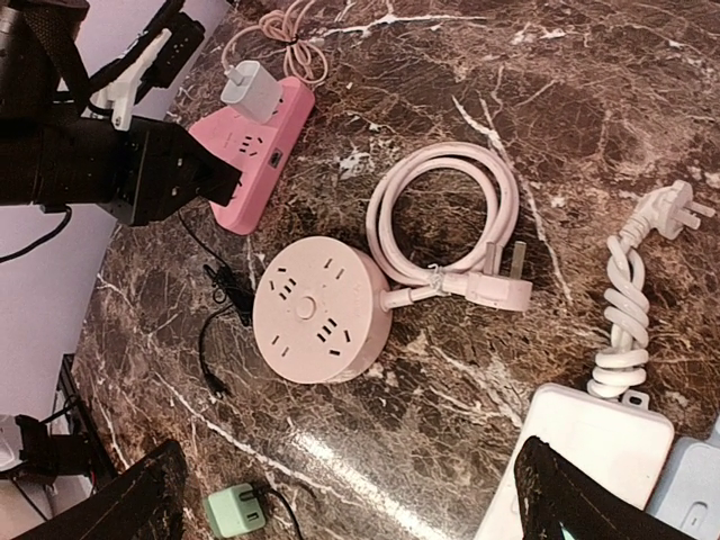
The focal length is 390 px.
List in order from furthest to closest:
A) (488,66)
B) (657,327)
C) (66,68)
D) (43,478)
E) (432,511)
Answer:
1. (43,478)
2. (488,66)
3. (432,511)
4. (657,327)
5. (66,68)

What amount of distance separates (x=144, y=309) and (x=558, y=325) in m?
0.433

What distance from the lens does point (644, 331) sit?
149 mm

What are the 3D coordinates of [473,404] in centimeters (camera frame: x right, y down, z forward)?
(7.3, 8.0, 21.2)

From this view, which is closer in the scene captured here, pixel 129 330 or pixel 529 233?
pixel 529 233

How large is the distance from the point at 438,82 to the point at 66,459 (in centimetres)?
62.8

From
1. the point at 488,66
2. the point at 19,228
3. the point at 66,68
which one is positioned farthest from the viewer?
the point at 19,228

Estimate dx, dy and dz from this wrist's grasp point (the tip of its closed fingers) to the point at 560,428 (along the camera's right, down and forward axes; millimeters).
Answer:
(102, 25, 64)

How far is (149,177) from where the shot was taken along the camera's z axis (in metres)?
0.208

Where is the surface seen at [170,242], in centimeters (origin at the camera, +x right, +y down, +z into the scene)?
(-21.0, -3.3, 41.8)

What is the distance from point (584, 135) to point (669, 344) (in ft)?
0.454

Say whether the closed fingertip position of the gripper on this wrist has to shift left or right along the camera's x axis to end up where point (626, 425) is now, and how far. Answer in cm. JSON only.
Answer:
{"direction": "right", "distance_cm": 13.1}

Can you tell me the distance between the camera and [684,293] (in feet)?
0.521

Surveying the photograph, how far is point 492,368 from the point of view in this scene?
21.2cm

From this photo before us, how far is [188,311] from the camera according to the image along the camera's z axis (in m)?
0.372

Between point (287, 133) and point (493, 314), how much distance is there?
9.10 inches

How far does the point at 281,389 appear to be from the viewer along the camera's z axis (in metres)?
0.289

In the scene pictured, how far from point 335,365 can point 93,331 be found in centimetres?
47.4

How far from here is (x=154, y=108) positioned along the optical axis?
1.730 ft

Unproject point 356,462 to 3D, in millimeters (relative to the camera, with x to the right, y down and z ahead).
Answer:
(4, 132, 242)

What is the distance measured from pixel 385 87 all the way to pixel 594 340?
0.250 meters

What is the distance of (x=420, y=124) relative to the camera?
27.4cm

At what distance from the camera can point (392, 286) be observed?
0.848 feet

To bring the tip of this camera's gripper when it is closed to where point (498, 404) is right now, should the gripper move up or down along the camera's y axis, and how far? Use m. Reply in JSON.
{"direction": "down", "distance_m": 0.026}

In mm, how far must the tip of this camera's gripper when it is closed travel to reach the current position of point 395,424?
152

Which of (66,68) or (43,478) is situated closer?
(66,68)

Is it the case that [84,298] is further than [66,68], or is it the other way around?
[84,298]
